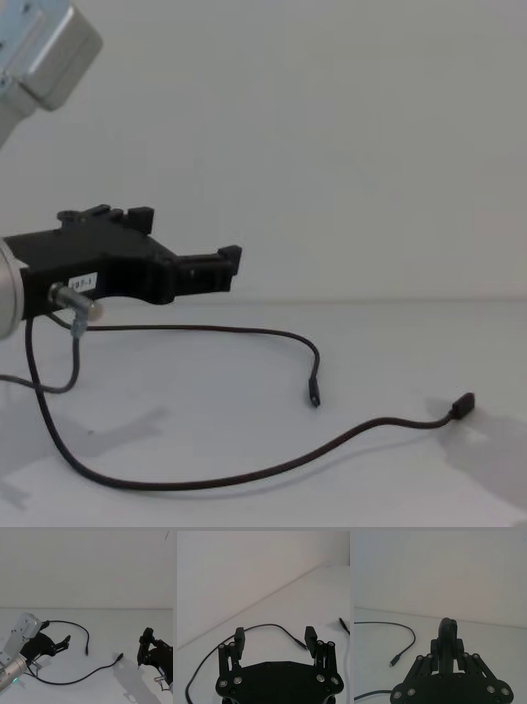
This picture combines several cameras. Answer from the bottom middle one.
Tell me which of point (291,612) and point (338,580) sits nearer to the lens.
point (291,612)
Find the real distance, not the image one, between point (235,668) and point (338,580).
24.0 inches
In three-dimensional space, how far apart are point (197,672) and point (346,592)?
20.8 inches
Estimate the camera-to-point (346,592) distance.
19.5 inches
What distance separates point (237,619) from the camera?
19.5 inches
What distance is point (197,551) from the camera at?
14.9 inches
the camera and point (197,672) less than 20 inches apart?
yes
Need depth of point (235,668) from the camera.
5.0 inches
